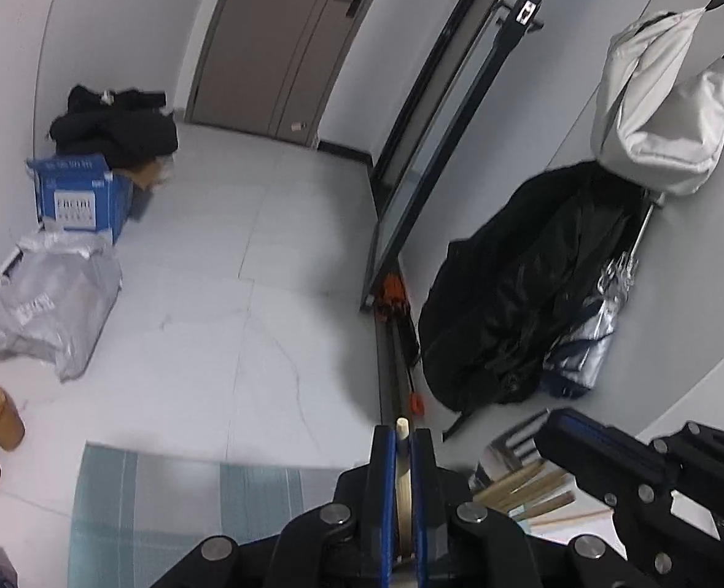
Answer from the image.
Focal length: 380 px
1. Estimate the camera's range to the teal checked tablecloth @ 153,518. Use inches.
It's roughly 8.9 inches from the lens.
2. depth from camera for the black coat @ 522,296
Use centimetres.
Maybe 46.8 centimetres.
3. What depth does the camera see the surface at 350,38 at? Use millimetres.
Somewhere near 1836 millimetres.
